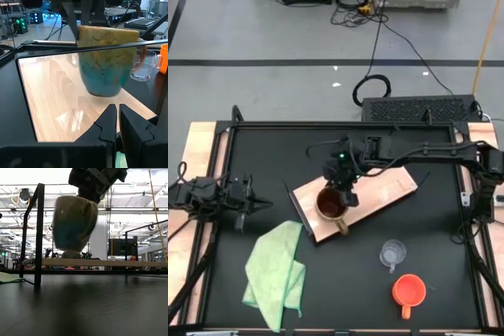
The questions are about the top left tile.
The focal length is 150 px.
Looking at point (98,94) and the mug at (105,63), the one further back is point (98,94).
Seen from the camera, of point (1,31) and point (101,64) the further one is point (1,31).
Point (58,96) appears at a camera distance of 31.8cm.
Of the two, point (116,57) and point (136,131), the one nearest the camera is point (136,131).
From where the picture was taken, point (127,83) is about 44.7cm away.
